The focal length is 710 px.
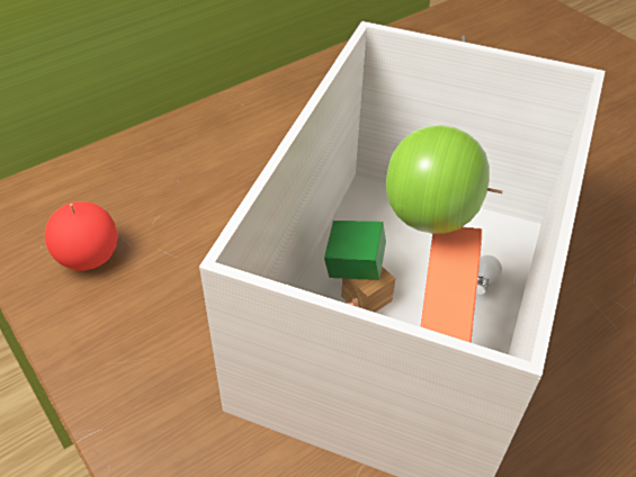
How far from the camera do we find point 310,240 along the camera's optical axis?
0.62 metres

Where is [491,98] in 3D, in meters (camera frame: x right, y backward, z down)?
(0.147, -0.609, -0.119)

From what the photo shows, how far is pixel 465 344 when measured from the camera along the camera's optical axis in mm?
383

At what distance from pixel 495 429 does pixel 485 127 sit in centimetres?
30.1

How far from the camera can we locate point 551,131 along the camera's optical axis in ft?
2.00

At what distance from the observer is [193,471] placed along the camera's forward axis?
1.663 ft

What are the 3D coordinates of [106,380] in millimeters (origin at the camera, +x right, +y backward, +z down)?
(-169, -557, 114)

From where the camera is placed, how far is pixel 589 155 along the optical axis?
758 millimetres

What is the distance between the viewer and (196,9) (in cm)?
92.8

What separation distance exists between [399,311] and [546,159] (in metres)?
0.19

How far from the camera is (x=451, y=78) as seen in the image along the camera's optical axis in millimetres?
610

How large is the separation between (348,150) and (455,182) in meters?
0.21

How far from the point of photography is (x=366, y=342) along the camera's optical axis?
0.41m

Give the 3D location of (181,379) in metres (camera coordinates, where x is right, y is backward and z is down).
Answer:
(-0.109, -0.560, 0.113)

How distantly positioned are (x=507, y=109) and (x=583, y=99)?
61 mm

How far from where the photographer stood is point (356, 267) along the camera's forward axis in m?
0.57
